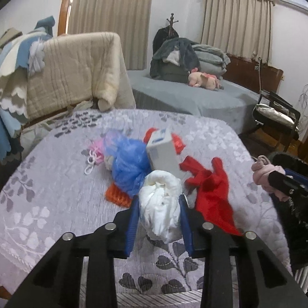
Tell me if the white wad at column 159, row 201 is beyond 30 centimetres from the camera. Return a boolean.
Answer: false
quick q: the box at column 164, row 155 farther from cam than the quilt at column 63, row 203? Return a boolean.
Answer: false
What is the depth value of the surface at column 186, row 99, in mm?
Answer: 759 millimetres
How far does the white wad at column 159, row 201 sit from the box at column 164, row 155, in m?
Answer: 0.066 metres
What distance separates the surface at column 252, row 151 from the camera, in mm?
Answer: 1229 millimetres
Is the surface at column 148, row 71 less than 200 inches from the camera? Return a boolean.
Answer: true
